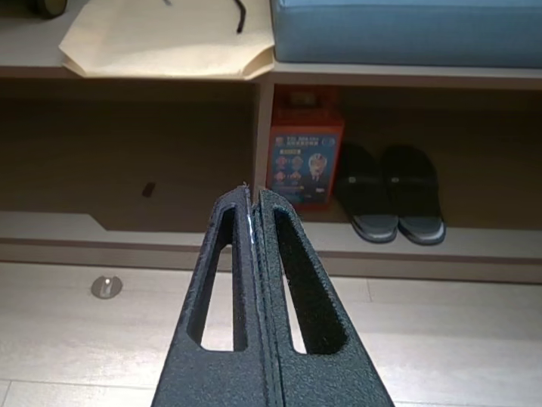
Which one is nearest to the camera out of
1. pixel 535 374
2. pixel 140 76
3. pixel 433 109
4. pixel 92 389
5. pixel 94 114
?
pixel 140 76

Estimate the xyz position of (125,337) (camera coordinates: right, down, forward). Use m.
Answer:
(-0.258, 0.235, 0.836)

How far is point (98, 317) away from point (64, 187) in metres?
0.305

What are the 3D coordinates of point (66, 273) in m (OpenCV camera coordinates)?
(-0.403, 0.137, 0.926)

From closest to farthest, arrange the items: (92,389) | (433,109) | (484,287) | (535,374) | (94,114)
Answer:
(92,389), (535,374), (484,287), (94,114), (433,109)

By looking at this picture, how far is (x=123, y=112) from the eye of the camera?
1209mm

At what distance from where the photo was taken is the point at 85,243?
0.902 meters

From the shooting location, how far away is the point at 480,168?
1.144 metres

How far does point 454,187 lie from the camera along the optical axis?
1.090 metres

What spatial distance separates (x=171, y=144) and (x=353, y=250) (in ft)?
1.576

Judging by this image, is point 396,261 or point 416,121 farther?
point 416,121

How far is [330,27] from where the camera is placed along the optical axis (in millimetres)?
687

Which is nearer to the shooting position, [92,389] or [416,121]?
[92,389]

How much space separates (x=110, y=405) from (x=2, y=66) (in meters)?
0.535

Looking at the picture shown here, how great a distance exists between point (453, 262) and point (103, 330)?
65.2 centimetres

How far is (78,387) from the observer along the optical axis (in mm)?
757

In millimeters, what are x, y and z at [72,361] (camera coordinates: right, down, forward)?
(-336, 267, 791)

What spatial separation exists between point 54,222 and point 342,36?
625 mm

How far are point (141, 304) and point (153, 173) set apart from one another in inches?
11.86

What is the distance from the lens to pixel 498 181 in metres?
1.117

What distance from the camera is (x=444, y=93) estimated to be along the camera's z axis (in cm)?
126.8

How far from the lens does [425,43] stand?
709mm

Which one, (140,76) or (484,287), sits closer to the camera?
(140,76)
